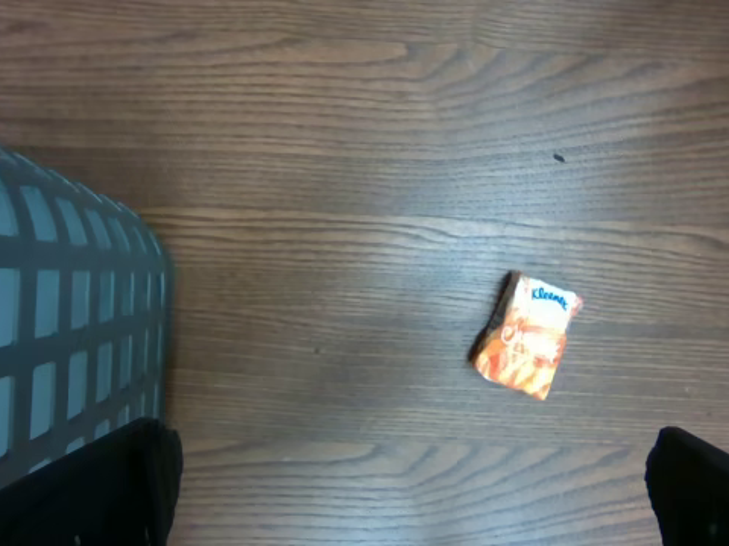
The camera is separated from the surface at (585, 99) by 341 millimetres.
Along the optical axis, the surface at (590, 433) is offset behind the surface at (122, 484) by 258 millimetres.
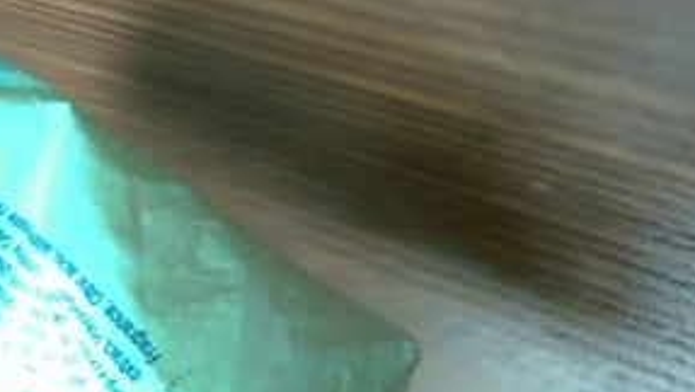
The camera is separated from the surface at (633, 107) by 122 millimetres.
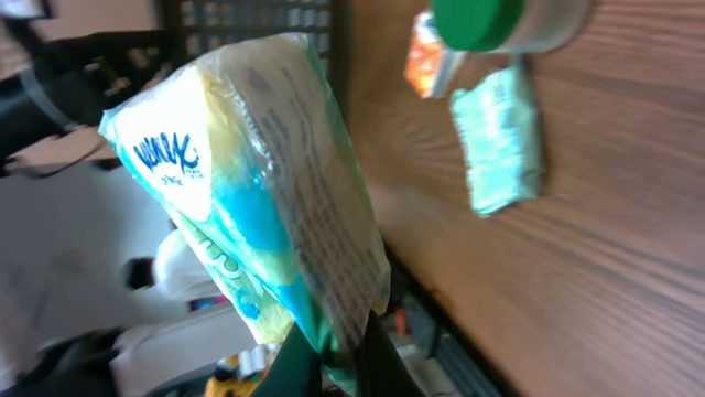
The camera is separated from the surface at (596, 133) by 243 millimetres.
